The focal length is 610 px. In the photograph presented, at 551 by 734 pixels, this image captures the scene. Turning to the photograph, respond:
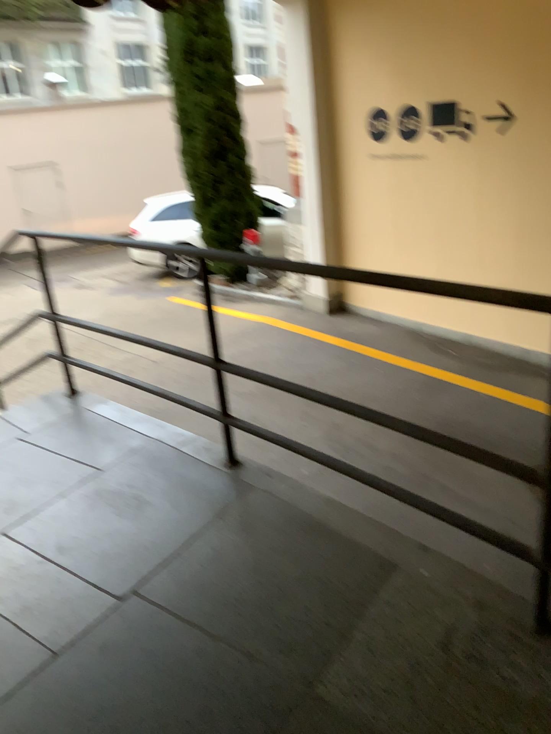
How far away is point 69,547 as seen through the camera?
2.19 m

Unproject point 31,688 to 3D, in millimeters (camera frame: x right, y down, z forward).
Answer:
(-658, 893, 1646)

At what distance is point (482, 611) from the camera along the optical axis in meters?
1.74

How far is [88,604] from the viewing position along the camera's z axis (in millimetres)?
1916

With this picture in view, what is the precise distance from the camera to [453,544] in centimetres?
314

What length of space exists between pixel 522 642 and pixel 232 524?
1028mm

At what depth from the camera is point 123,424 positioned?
306 cm

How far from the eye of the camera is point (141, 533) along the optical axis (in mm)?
2227

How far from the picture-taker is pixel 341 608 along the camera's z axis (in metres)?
1.81

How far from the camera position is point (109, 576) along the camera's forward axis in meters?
2.03

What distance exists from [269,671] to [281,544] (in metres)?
0.52

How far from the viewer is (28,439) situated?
3.00 m

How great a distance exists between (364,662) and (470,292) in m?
1.01

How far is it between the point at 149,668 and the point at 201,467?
101 centimetres

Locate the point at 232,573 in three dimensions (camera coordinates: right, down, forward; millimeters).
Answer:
(-137, 702, 1986)

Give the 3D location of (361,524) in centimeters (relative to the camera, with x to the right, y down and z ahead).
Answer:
(32, 60, 220)

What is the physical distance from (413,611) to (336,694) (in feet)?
1.17
